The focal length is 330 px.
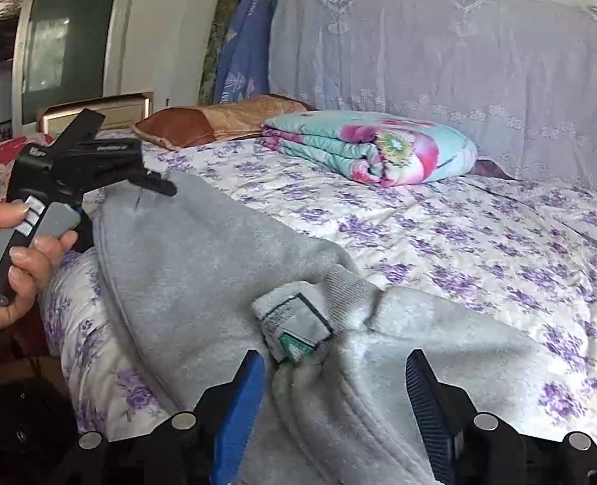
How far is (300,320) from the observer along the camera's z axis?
0.214 m

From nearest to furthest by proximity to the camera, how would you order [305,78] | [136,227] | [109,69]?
[136,227] → [305,78] → [109,69]

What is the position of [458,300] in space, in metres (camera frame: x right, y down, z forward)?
(0.173, 0.061, 0.330)

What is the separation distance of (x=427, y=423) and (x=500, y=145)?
3.067ft

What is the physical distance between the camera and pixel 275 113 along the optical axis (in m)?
1.020

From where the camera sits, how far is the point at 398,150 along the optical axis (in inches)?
24.32

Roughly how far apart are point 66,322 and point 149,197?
17.5 cm

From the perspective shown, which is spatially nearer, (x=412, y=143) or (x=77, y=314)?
(x=77, y=314)

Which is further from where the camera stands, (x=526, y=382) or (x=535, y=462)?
(x=526, y=382)

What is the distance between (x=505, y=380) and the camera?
159mm

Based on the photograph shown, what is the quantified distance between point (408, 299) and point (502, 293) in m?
0.219

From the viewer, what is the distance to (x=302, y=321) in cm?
21.3

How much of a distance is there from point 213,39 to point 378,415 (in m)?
2.041

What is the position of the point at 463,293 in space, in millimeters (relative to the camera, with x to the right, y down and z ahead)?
(187, 56, 343)

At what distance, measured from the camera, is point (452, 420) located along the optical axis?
6.9 centimetres

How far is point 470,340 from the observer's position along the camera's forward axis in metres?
0.192

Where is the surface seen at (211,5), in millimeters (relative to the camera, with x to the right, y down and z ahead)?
(-545, -1383, 1531)

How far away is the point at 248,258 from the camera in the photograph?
0.314 metres

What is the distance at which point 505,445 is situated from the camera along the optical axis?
0.179 feet

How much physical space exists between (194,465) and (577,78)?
3.244 feet

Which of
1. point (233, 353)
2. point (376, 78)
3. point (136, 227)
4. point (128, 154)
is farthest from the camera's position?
point (376, 78)

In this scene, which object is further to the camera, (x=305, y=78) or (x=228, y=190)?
(x=305, y=78)

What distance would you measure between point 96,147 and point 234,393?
0.860 feet
